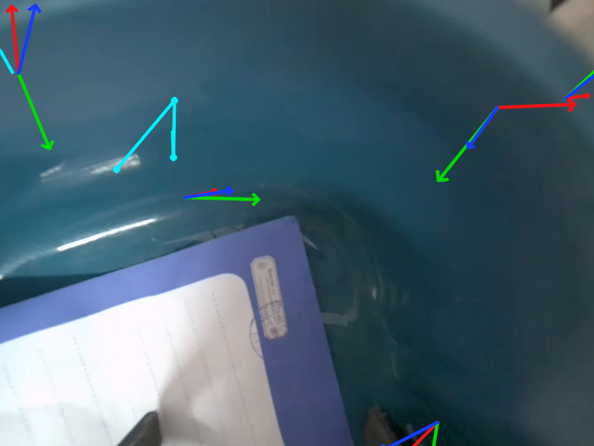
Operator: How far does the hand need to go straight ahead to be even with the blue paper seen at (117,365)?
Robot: 0.5 cm
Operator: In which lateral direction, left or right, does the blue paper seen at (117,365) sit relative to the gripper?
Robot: left
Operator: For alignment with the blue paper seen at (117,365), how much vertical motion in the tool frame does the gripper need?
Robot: 2.0 cm up
